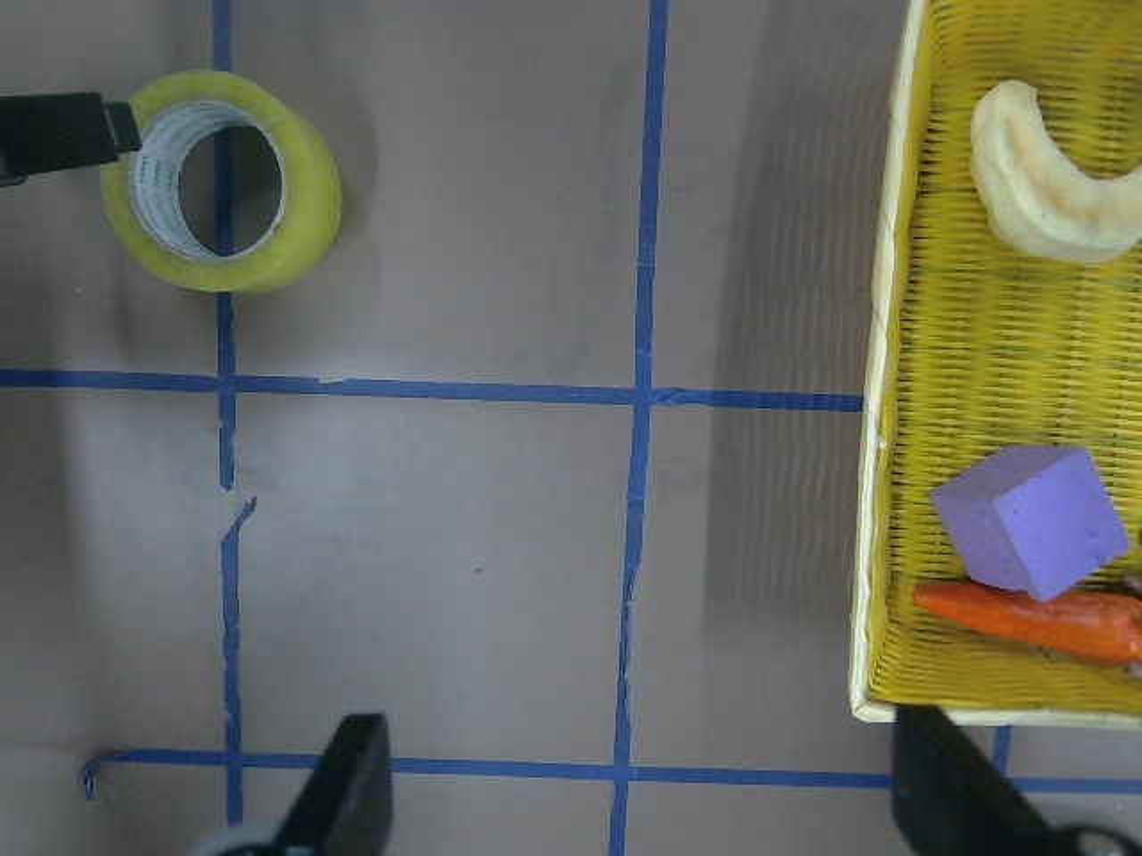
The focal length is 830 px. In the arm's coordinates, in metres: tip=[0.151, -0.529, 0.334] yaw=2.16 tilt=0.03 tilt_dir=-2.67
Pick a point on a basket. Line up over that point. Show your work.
Basket: at (1001, 348)
Spot straight below the gripper: (598, 485)
Error right in the picture ≈ 0.233 m
Error up in the picture ≈ 0.075 m
Picture right, in the arm's axes = (cos(yaw), sin(yaw)) = (cos(2.16), sin(2.16)) = (-0.556, 0.831)
Picture up, in the arm's axes = (-sin(yaw), cos(yaw)) = (-0.831, -0.556)
Move = error right × picture right + error up × picture up = 0.233 × (-0.556, 0.831) + 0.075 × (-0.831, -0.556) = (-0.192, 0.152) m
Target = tip + move = (0.151, -0.529) + (-0.192, 0.152) = (-0.041, -0.377) m
Distance to move = √((-0.192)² + 0.152²) = 0.245 m
Already lined up (within 0.02 m)? 0.245 ≥ 0.02, so no
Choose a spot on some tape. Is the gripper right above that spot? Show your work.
Tape: at (188, 106)
Spot straight below the gripper: (598, 485)
Error right in the picture ≈ -0.206 m
Error up in the picture ≈ 0.207 m
Picture right, in the arm's axes = (cos(yaw), sin(yaw)) = (cos(2.16), sin(2.16)) = (-0.556, 0.831)
Picture up, in the arm's axes = (-sin(yaw), cos(yaw)) = (-0.831, -0.556)
Move = error right × picture right + error up × picture up = -0.206 × (-0.556, 0.831) + 0.207 × (-0.831, -0.556) = (-0.057, -0.286) m
Target = tip + move = (0.151, -0.529) + (-0.057, -0.286) = (0.094, -0.815) m
Distance to move = √((-0.057)² + (-0.286)²) = 0.292 m
Lined up (within 0.02 m)? 0.292 ≥ 0.02, so no
